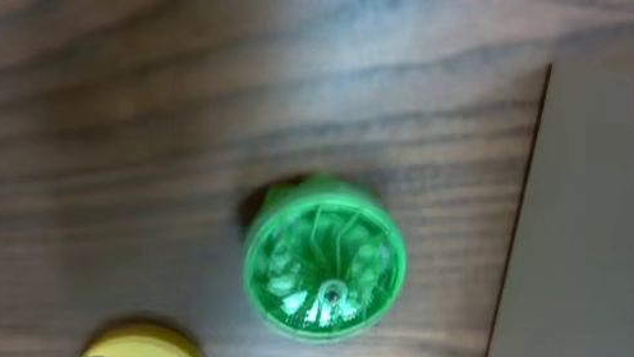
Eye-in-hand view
Does the green disc surpass 0.034 m in width?

Yes.

